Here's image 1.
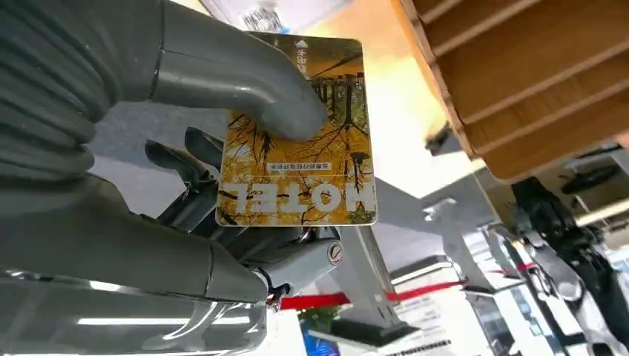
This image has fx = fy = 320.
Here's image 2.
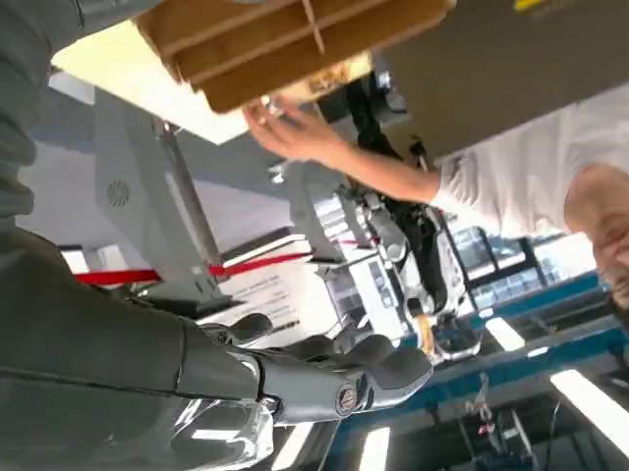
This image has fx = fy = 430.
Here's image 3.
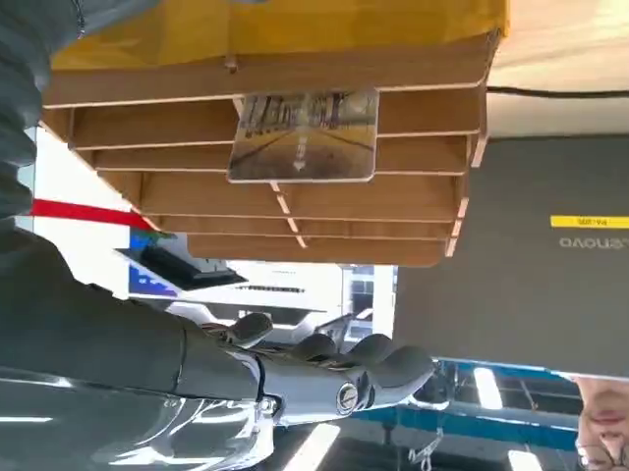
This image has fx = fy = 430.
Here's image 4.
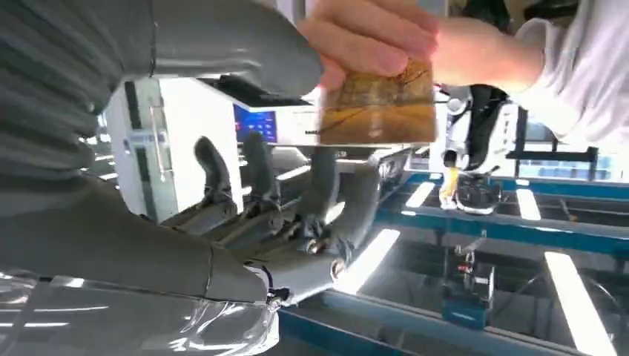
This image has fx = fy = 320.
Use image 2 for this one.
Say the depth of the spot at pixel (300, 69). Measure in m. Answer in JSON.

{"answer_m": 0.32}

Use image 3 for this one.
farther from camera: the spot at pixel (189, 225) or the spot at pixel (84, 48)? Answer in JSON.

{"answer": "spot at pixel (189, 225)"}

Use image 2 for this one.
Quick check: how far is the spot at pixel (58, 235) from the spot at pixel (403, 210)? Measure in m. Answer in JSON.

{"answer_m": 2.80}

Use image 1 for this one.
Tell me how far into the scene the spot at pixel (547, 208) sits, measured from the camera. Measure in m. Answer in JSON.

{"answer_m": 1.76}

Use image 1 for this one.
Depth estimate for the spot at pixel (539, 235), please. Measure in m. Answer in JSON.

{"answer_m": 1.68}

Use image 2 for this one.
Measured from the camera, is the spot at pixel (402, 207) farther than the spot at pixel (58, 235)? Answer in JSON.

{"answer": false}

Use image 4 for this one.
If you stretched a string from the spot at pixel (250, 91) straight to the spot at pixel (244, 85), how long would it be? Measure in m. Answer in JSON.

{"answer_m": 0.05}

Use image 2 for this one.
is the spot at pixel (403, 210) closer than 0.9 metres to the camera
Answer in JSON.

{"answer": false}

